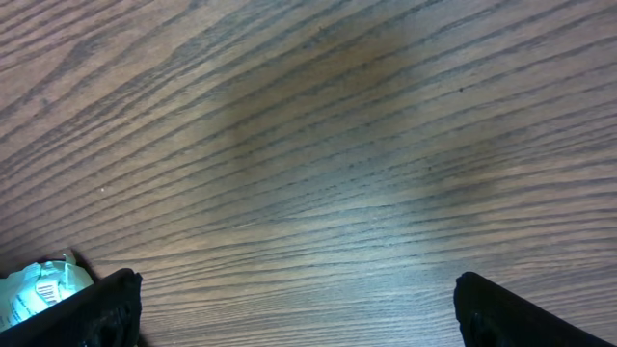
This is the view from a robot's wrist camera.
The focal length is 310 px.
How far is the white barcode label from my fingertips? Tell me briefly.
=> Looks like 20.3cm.
